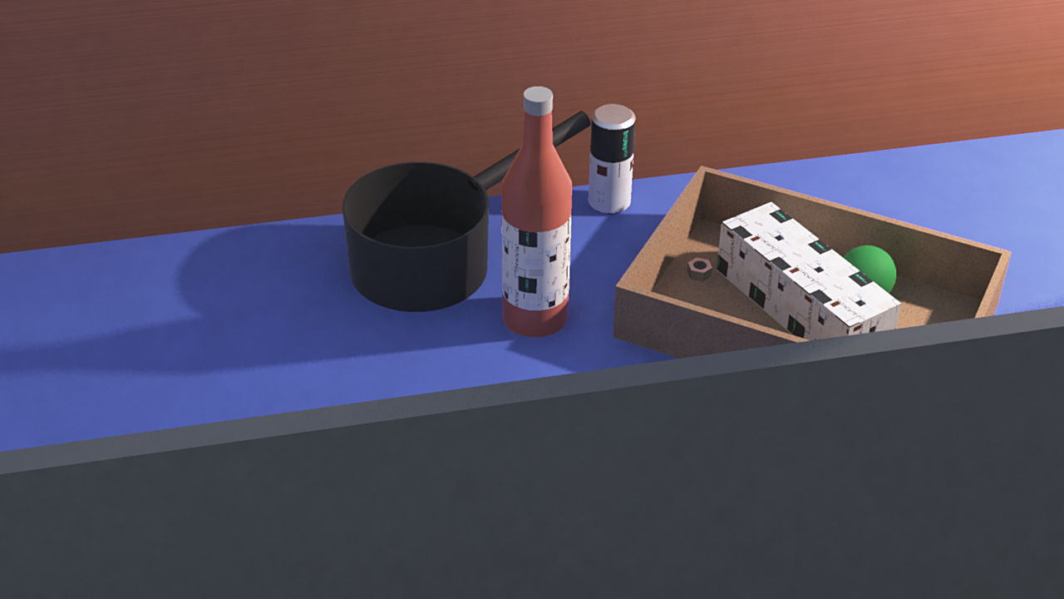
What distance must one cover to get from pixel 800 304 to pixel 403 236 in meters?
0.494

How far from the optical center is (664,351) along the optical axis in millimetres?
1824

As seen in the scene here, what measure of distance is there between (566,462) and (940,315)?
91.6 centimetres

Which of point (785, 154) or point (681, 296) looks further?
point (785, 154)

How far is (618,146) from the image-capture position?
1.958 meters

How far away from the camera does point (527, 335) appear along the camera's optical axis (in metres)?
1.846

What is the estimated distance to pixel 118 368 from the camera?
1.799 m

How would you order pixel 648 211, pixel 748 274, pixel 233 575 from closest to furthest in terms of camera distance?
1. pixel 233 575
2. pixel 748 274
3. pixel 648 211

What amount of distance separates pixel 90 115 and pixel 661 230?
0.733 metres

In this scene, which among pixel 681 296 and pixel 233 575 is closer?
pixel 233 575

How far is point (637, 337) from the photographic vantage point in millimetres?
1830

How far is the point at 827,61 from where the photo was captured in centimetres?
221.3

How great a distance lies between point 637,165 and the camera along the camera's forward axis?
225.6cm

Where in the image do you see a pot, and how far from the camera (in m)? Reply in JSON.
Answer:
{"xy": [425, 220], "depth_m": 1.995}

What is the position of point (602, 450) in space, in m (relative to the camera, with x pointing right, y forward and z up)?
(0.047, 1.085, -0.101)

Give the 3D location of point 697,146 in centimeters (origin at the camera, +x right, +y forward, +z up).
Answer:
(23.0, 225.7, 21.3)

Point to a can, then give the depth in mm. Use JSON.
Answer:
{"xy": [611, 159], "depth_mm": 1969}

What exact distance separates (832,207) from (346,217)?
22.50 inches

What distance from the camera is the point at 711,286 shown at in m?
1.915
